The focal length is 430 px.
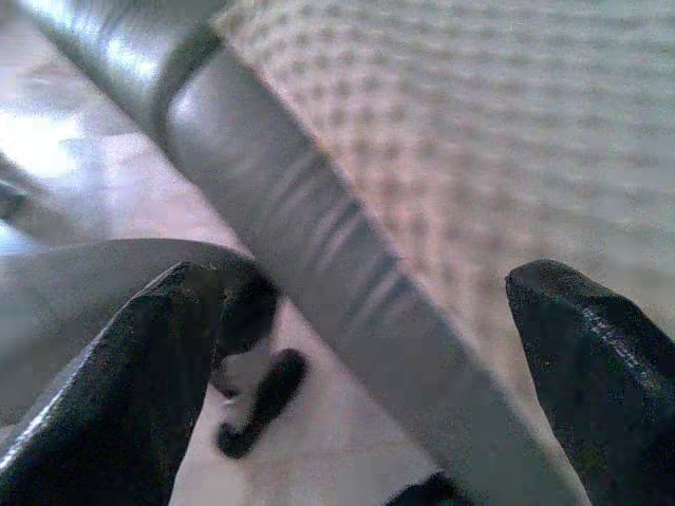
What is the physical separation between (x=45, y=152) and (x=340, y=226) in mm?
1163

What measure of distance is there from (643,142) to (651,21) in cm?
7.7

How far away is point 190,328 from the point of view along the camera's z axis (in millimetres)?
78

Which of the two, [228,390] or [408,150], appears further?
[228,390]

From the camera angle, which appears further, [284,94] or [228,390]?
[228,390]

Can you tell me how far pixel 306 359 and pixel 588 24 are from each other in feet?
2.034

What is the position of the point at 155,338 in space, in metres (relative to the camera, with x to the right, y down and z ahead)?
(-0.029, 0.014, 0.068)

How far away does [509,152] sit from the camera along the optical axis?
0.204 meters

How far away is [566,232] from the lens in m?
0.181

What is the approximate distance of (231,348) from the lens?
413 millimetres

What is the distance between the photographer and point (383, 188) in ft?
0.731

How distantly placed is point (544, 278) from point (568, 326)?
1.5cm

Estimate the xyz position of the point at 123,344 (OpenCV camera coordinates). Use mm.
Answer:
(-33, 14, 65)

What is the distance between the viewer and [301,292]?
29.0 cm

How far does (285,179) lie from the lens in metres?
0.300

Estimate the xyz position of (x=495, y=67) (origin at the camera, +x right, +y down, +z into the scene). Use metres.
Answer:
(0.085, -0.100, 0.226)

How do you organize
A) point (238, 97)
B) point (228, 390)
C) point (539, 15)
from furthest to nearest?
point (228, 390), point (238, 97), point (539, 15)

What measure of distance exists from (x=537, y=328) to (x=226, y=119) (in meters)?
0.312

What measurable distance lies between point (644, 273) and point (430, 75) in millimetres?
143

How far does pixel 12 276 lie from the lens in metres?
0.264

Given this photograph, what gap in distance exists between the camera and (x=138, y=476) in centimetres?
6.5

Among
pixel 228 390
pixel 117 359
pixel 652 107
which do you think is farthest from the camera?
pixel 228 390
